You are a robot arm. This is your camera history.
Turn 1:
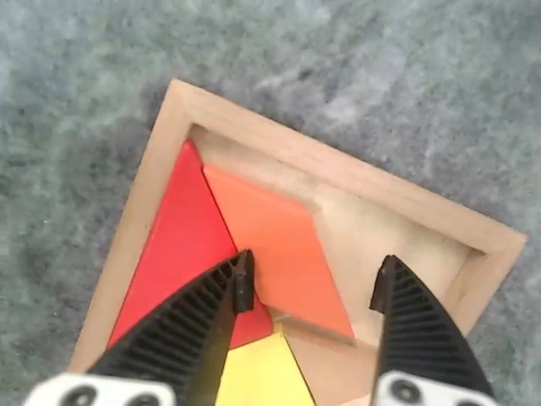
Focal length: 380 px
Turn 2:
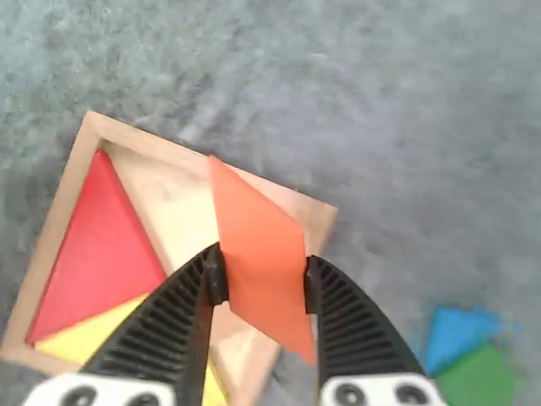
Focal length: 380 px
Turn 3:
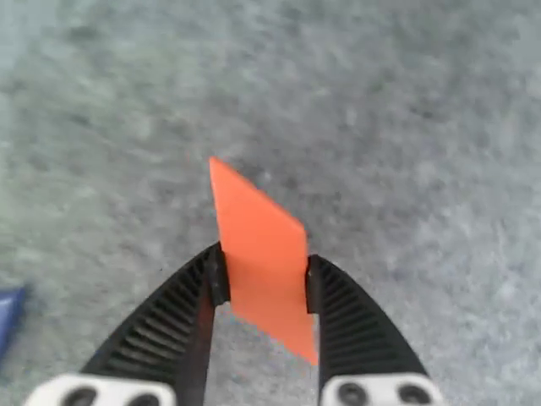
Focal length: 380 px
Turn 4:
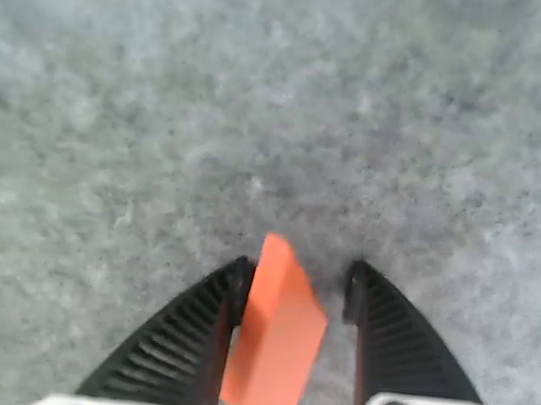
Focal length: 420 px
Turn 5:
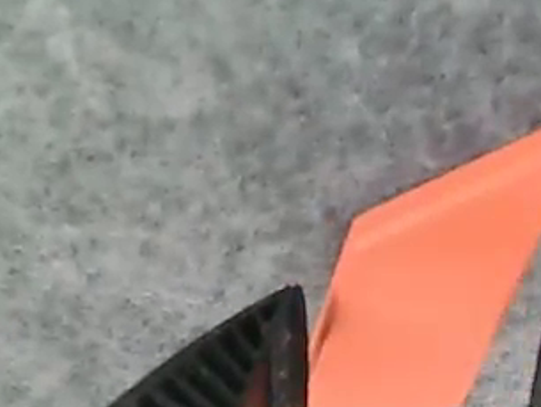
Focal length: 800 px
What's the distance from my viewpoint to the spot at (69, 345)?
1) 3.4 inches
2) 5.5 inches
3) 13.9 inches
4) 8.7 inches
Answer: 2)
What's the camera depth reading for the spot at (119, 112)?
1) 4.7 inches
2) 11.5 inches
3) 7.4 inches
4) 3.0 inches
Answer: 1)
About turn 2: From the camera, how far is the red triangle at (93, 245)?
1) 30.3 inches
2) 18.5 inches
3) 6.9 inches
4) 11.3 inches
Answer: 3)
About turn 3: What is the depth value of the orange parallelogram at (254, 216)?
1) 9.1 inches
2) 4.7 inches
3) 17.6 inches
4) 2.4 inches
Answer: 2)
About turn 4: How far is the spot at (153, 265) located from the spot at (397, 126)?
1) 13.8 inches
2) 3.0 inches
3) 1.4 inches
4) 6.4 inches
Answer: 2)
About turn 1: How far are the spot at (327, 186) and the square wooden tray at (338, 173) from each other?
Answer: 0.4 inches
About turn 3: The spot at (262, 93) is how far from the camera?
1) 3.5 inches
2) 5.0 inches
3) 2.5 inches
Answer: 2)
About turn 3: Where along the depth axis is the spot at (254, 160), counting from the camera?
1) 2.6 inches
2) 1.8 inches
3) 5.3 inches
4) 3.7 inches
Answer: 3)
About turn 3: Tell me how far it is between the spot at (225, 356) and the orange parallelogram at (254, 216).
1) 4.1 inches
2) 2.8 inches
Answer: 2)
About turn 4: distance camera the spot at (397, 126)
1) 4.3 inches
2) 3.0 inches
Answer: 1)
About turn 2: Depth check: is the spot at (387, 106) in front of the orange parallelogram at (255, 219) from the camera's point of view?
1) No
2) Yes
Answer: 1)
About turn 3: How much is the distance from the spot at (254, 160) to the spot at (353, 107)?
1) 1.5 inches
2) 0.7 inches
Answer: 1)
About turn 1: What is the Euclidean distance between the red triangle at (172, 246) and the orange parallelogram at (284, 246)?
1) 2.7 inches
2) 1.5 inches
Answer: 2)
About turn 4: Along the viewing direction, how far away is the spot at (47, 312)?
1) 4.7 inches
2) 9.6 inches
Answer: 1)
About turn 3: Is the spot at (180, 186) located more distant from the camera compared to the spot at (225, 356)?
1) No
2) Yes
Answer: 1)
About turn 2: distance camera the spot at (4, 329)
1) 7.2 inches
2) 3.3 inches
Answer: 1)
